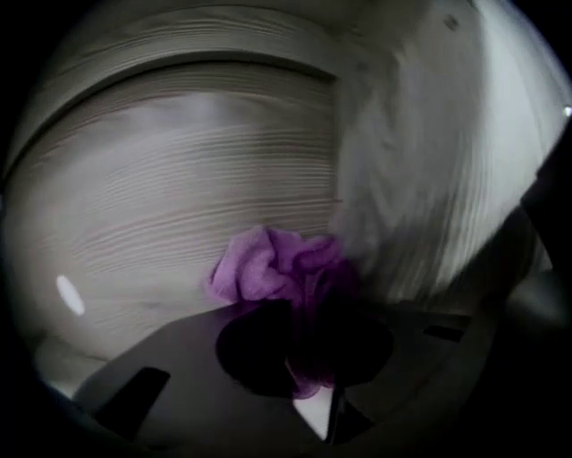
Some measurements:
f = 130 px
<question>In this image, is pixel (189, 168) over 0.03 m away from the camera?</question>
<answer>yes</answer>
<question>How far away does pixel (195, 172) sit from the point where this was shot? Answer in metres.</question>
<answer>Depth: 0.064 m.</answer>
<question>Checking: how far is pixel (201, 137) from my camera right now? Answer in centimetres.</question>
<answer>It's about 5.9 cm away.</answer>
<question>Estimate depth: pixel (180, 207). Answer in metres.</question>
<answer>The depth is 0.065 m.</answer>
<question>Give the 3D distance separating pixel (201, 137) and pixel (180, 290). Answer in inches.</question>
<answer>Looks like 3.9 in.</answer>
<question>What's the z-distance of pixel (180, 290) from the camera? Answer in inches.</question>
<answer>Depth: 2.9 in.</answer>
